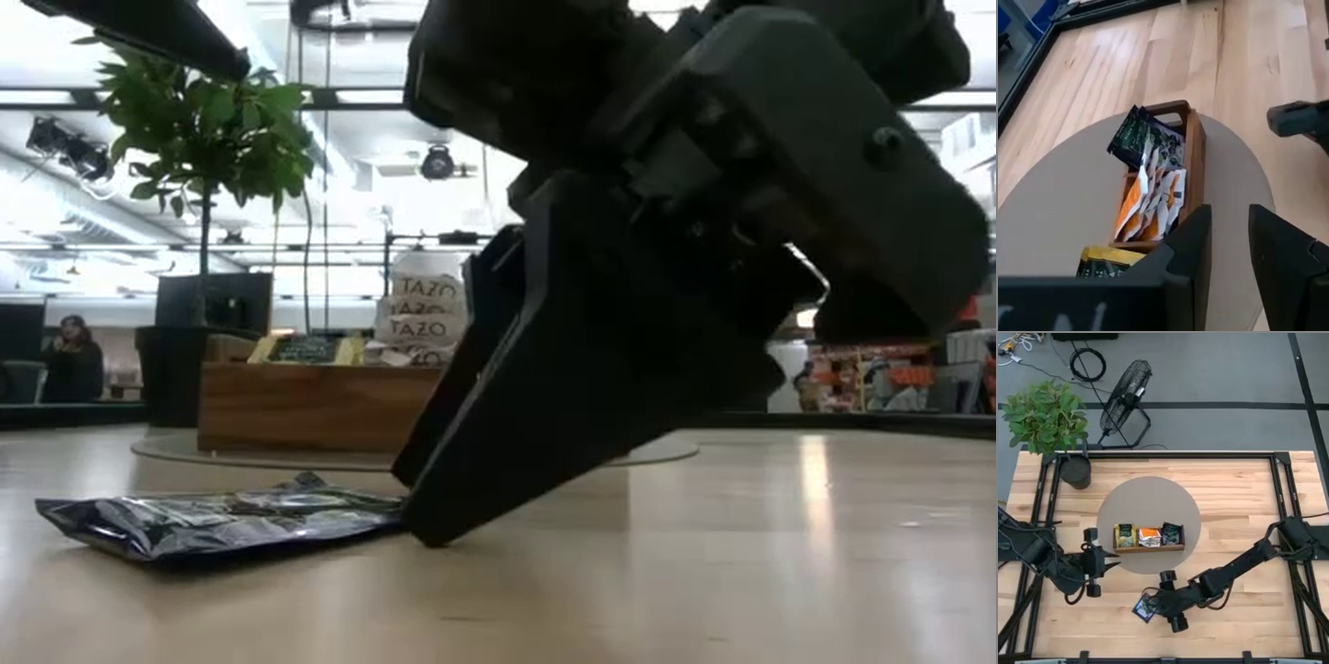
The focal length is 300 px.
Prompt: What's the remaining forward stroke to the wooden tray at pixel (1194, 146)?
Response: Looks like 217 millimeters.

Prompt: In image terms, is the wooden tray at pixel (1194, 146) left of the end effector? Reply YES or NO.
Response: YES.

